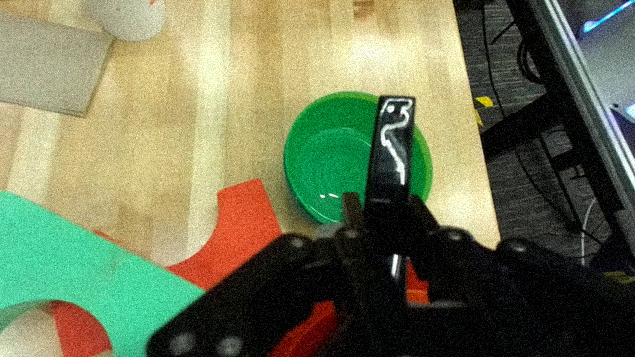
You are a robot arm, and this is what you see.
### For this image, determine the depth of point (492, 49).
1875 mm, roughly.

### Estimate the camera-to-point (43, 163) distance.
291 mm or so.

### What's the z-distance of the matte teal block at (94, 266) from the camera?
Approximately 207 mm.

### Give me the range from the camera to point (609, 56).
Approximately 545 mm.

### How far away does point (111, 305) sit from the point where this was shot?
Its depth is about 203 mm.

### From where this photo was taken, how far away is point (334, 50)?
Close to 383 mm.

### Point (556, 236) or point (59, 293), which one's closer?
It's point (59, 293).

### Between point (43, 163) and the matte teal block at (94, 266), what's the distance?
Around 140 mm, point to point.

